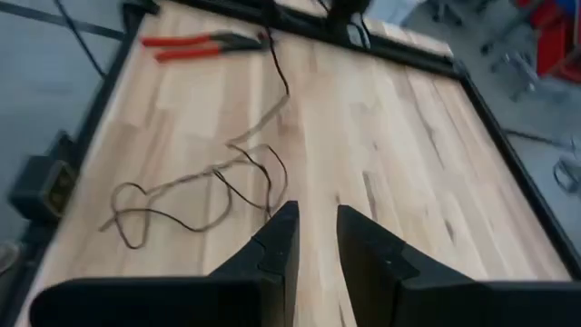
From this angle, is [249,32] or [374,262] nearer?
[374,262]

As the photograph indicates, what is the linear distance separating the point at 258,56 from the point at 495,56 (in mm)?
3424

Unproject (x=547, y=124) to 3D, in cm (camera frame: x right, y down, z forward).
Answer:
(226.3, -35.4, 257.4)

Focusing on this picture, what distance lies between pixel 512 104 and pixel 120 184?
10.290 ft

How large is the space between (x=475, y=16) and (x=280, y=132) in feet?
13.609

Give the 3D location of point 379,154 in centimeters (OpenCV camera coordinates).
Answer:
(14.5, -1.7, 49.1)

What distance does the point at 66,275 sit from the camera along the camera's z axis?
0.865ft

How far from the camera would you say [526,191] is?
1.836 ft

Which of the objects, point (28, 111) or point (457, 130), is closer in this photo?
point (457, 130)

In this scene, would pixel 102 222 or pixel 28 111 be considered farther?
pixel 28 111

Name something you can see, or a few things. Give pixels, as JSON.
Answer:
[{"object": "cord", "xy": [209, 185]}]

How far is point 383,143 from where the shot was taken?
0.511m

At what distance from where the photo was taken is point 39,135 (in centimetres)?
107.8

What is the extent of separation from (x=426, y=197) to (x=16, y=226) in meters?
1.151

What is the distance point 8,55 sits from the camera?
121.6 centimetres

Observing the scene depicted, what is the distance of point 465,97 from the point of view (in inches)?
27.70

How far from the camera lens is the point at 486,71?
2.782 m

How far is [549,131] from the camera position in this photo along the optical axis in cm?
251.5
